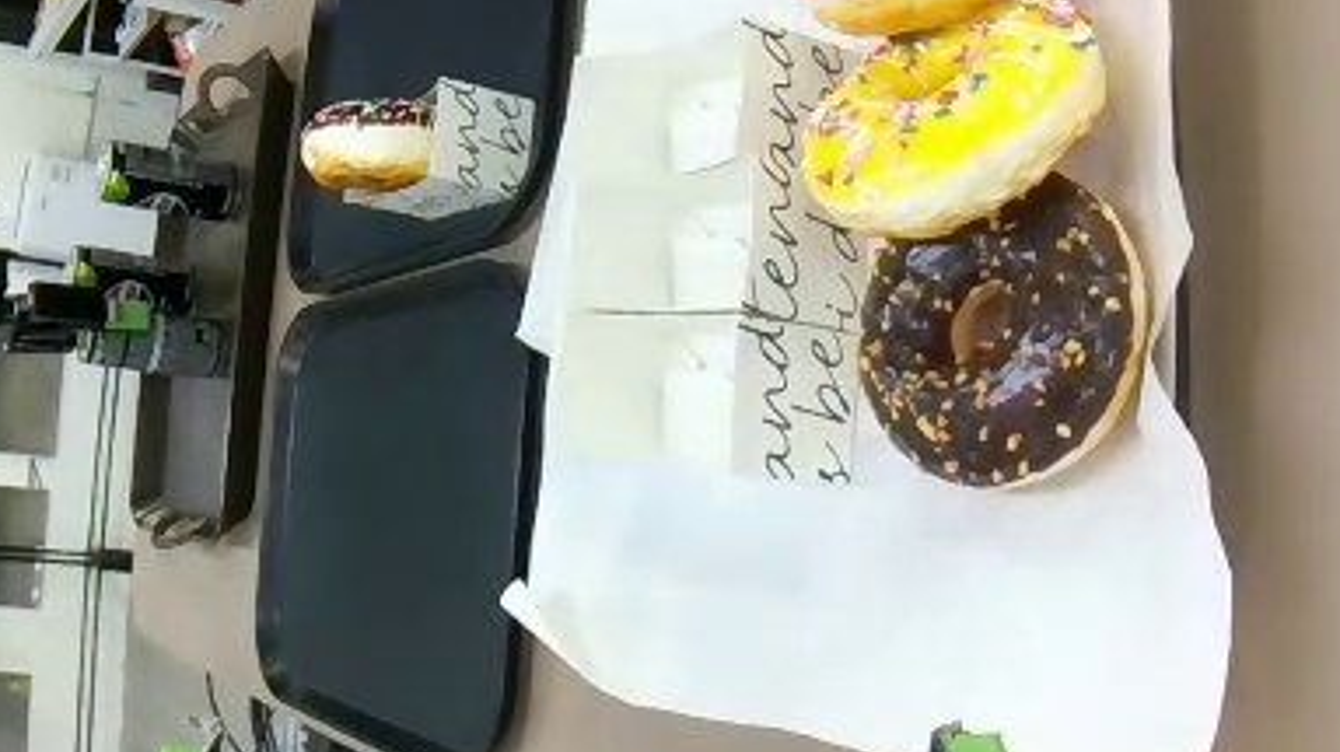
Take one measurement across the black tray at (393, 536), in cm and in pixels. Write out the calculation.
Actual span ≈ 27.1 cm
Edges: (382, 750), (411, 282)
Apparent span = √((411 − 382)² + (750 − 282)²) = 469 px
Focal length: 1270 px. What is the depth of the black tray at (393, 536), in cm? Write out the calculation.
Depth = focal length × actual span / apparent span = 1270 × 27.1 / 469 = 73.4 cm
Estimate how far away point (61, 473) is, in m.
3.436
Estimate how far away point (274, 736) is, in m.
1.159
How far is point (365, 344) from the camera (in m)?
0.775
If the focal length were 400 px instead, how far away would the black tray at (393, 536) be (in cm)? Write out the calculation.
Depth = focal length × actual span / apparent span = 400 × 27.1 / 469 = 23.1 cm
